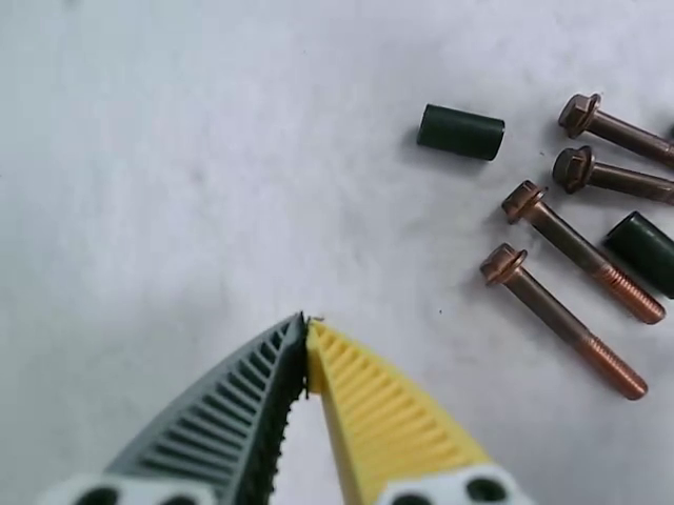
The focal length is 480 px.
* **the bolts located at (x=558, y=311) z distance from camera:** 16.7 centimetres.
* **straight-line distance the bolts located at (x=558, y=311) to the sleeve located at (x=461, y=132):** 7.5 centimetres.
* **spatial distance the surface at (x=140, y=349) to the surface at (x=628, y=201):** 19.5 centimetres.
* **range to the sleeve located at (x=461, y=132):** 18.5 centimetres.
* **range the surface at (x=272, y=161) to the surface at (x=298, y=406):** 9.4 centimetres.
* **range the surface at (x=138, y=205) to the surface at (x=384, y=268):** 9.8 centimetres.
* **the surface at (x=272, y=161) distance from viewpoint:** 19.1 centimetres.
